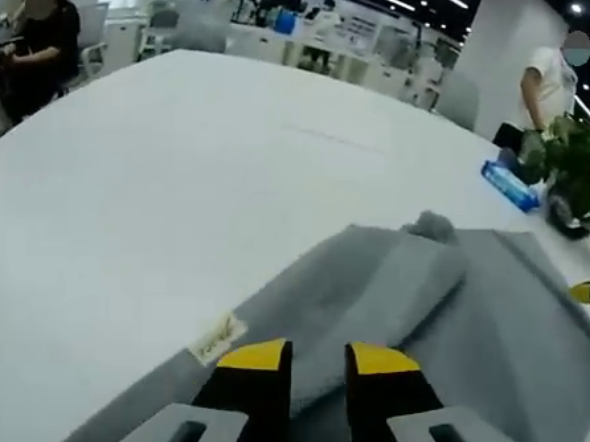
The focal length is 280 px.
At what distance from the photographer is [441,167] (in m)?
0.501

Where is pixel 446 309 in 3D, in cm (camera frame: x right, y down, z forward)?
(13.8, 8.1, 22.2)

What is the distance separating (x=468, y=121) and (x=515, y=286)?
205.4 cm

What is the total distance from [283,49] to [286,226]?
8.226 ft

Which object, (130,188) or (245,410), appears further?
(130,188)

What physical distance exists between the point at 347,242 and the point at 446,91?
83.86 inches

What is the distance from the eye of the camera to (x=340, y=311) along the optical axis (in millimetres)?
199

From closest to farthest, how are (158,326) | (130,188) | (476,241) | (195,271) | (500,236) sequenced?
(158,326) < (195,271) < (130,188) < (476,241) < (500,236)

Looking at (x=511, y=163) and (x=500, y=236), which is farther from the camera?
(x=511, y=163)

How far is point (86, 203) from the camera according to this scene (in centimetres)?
21.3

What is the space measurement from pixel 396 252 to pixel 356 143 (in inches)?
10.61

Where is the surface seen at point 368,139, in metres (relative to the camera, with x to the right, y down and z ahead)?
(0.135, -0.151, 0.493)

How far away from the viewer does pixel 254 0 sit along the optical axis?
417.1 centimetres

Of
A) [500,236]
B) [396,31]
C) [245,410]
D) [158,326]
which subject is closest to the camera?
[245,410]

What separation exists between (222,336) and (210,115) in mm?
357

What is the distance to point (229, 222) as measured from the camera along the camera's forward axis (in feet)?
0.799

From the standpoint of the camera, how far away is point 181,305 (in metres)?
0.172

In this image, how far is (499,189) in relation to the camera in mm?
533

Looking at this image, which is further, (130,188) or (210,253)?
(130,188)

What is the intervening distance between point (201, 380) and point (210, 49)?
227.6 centimetres

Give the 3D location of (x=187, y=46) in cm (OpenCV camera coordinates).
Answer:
(-86.7, -135.4, 177.5)

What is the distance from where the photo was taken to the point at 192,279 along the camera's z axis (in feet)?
0.622

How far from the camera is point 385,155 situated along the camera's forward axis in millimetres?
459
